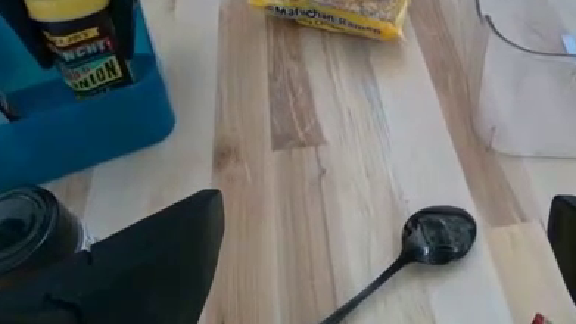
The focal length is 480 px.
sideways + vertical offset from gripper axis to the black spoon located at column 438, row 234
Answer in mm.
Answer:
47 millimeters to the right and 107 millimeters down
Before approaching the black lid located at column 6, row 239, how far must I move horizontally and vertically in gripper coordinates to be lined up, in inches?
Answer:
6.1 inches to the left and 2.2 inches down
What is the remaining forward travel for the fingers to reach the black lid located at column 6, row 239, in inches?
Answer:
3.0 inches
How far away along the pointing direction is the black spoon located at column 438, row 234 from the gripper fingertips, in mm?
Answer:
158 millimeters
